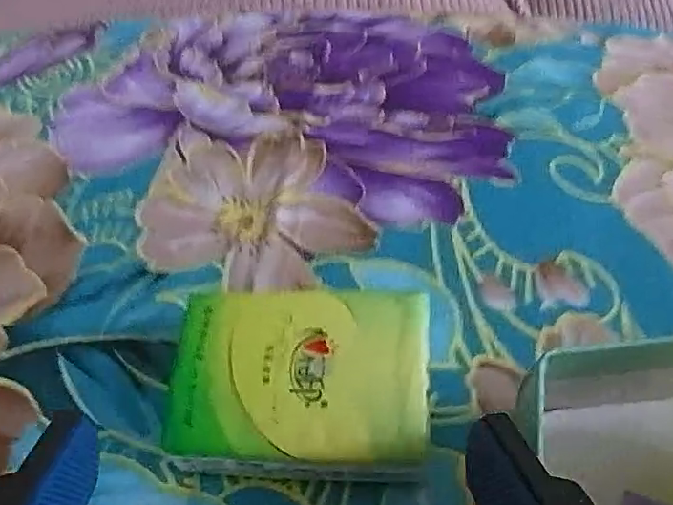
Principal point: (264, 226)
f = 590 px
Where in 3D space is the green tissue pack, relative to the camera? Use the camera axes x right, y down, z forward and give the answer in millimetres. (2, 29, 135)
